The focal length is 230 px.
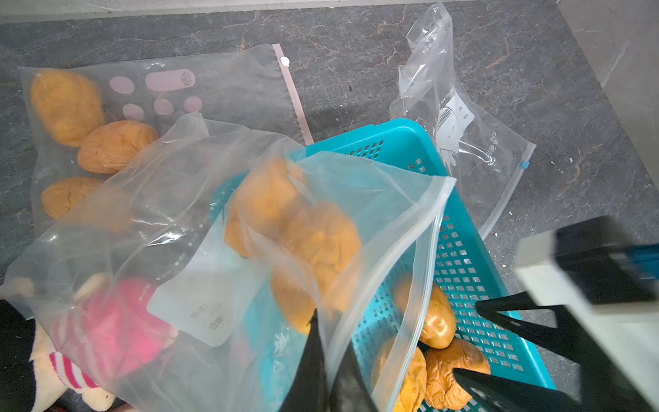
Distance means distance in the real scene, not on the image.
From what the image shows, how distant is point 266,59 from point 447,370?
1.608 ft

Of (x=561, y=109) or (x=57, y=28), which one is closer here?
(x=57, y=28)

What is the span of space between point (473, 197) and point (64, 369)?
54.8cm

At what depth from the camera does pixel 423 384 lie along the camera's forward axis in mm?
261

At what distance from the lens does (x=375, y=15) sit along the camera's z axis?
463 millimetres

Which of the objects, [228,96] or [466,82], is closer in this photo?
[228,96]

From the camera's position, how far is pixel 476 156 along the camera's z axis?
42.0 cm

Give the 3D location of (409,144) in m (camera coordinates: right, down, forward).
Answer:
(0.104, -0.063, 0.297)

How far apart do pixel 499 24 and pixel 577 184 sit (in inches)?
14.29

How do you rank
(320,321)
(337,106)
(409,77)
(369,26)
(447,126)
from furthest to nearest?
1. (369,26)
2. (337,106)
3. (447,126)
4. (409,77)
5. (320,321)

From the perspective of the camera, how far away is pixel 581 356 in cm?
13.6

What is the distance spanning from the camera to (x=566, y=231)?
0.414 ft

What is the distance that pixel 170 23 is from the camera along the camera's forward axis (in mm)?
383

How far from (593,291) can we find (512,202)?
349 millimetres

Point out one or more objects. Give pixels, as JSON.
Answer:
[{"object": "clear zipper bag", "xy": [356, 199]}]

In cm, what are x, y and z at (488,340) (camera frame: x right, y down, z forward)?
(19.6, 16.5, 28.2)

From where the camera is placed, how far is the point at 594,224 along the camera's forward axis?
0.415 feet

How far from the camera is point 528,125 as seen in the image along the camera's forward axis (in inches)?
18.13
